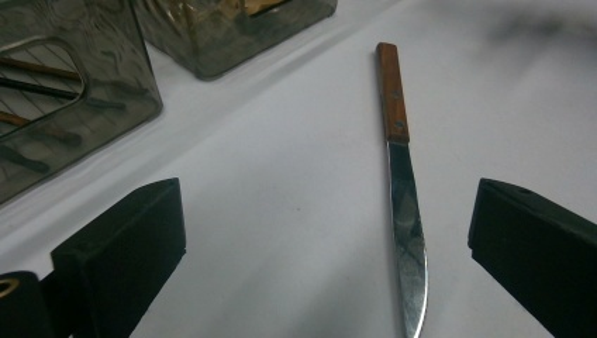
Operator: Okay, how far behind the surface at [62, 221] does the surface at [516, 182] sit (centimeters)? No need to be exact. Say it as you would aloud.
Robot: four centimetres
Operator: How far back from the surface at [149, 317] is the surface at [262, 33] along the optical axis (centimeters)? No need to be exact. Say it as you would aloud.
Robot: nine centimetres
Operator: How far back from the lens is the surface at [196, 272] (centimeters)? No need to be exact. Say it as you would aloud.
Robot: thirteen centimetres
Operator: If you measured straight from the surface at [196, 272] to the surface at [369, 120] with a ruler, what would you get (centimeters)? No need to be exact. Say it as you would aloud.
Robot: thirteen centimetres
Operator: Kindly provide the distance between the surface at [376, 80] and the surface at [262, 33]. I need it in centimeters. No need to be exact. Say it as you would aloud.
Robot: nine centimetres
Operator: Between the surface at [149, 317] and the surface at [62, 221], what's the distance (centimeters)? No need to be exact. Say it as you would aloud.
Robot: six centimetres
